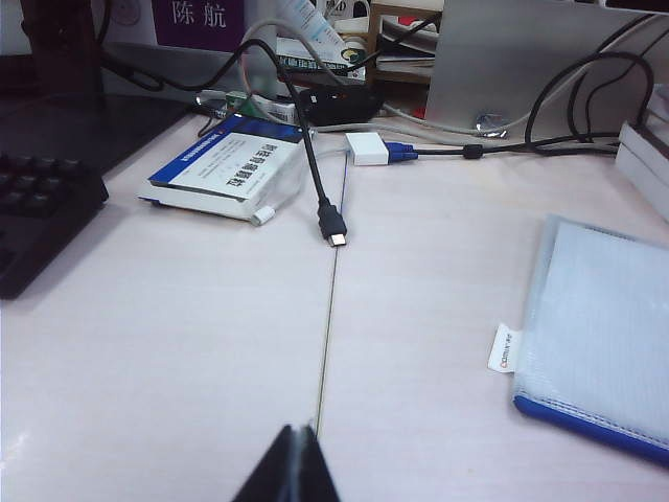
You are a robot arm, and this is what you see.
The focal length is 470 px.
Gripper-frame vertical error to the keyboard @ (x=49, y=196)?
It's 55 mm down in the gripper's frame.
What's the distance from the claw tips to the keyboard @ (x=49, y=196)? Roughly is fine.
The gap is 340 mm.
